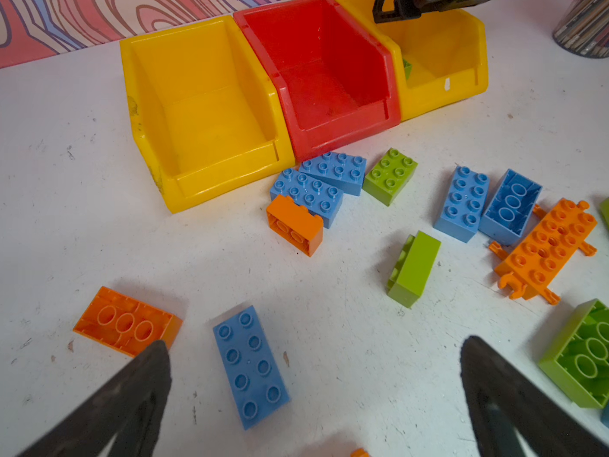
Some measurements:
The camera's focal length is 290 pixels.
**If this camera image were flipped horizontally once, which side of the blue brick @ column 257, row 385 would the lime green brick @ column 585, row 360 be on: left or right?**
left

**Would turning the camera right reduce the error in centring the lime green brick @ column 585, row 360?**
yes

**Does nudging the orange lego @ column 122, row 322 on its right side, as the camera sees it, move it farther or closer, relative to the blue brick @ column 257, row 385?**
farther

